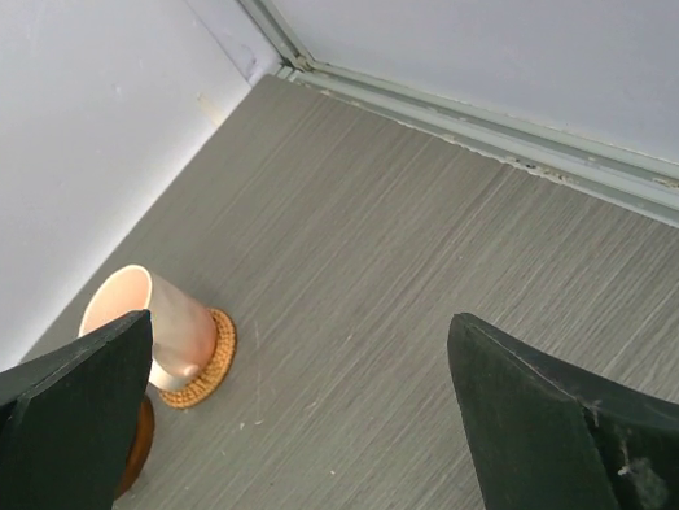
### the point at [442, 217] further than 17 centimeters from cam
yes

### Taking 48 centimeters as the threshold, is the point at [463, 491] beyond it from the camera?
no

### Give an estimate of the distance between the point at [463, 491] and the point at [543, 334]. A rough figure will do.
11 centimeters

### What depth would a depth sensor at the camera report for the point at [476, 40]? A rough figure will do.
38 centimeters

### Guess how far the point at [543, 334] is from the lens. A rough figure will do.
32 centimeters

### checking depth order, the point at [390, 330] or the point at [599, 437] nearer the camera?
the point at [599, 437]

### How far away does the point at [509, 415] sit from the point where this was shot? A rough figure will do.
11 centimeters

